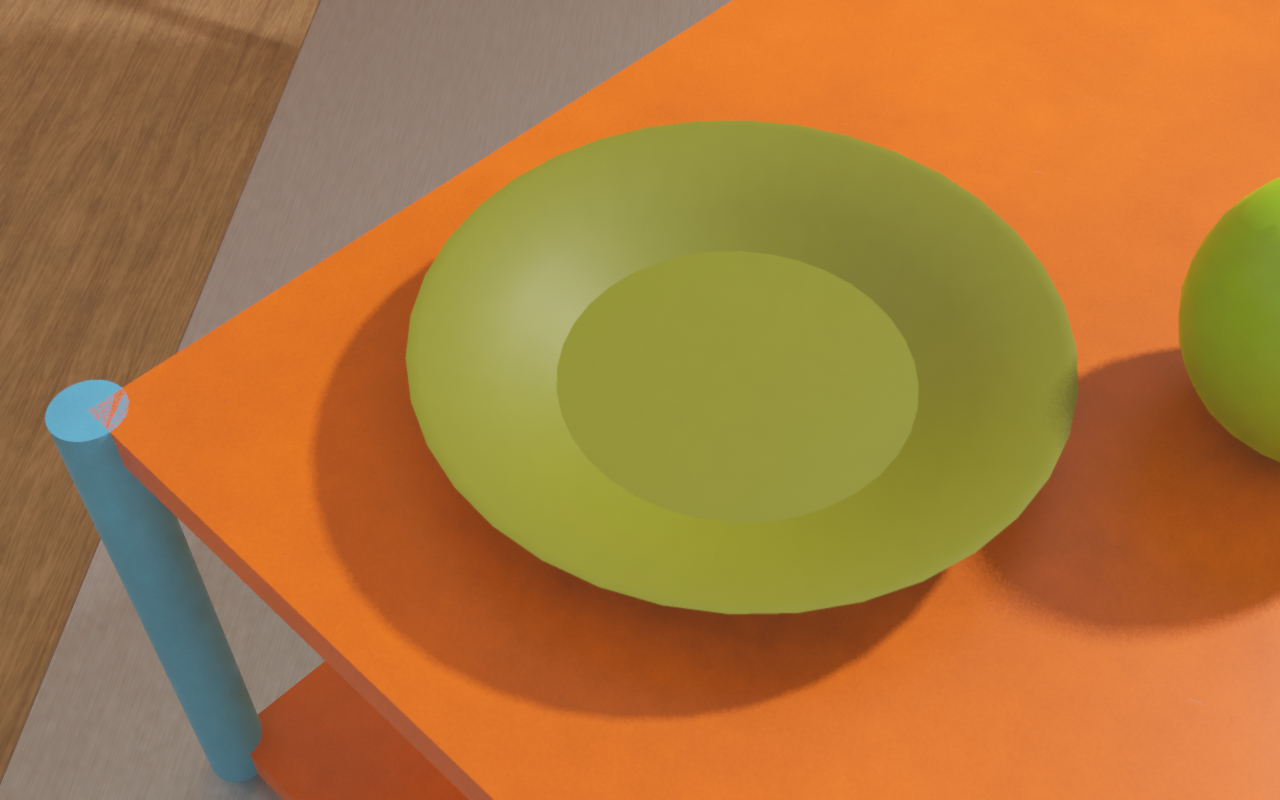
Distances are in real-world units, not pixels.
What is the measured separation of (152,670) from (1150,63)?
0.386 meters

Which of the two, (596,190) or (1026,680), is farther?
(596,190)

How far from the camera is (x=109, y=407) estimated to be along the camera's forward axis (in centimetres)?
36.2

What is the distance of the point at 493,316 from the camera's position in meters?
0.364

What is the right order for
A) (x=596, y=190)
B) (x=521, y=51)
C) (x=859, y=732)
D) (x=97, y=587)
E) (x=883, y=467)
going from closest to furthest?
1. (x=859, y=732)
2. (x=883, y=467)
3. (x=596, y=190)
4. (x=97, y=587)
5. (x=521, y=51)

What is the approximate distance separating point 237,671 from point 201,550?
10.5 centimetres

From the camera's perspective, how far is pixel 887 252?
1.254 ft

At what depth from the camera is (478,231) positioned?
0.374 metres

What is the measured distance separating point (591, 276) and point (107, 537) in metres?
0.143

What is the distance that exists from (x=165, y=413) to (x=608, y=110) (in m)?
0.157

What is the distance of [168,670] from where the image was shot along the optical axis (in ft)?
1.439

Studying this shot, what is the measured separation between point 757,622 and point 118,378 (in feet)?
5.015

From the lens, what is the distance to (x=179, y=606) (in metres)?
0.413

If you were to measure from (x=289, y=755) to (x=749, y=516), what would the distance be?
221 millimetres

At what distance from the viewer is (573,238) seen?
38.4cm

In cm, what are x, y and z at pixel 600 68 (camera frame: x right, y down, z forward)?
(-2.0, -16.5, 74.0)

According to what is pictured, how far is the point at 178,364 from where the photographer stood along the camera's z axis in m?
0.371

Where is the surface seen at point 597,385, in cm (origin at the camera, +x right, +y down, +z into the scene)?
(-1.0, -0.4, 36.0)

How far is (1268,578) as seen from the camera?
328mm

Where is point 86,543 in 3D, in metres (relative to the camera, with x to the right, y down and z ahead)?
(-0.583, 0.151, 1.562)

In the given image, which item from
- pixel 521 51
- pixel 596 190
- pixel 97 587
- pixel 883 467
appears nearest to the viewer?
pixel 883 467

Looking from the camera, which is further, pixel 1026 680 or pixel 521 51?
pixel 521 51

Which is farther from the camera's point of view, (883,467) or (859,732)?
(883,467)
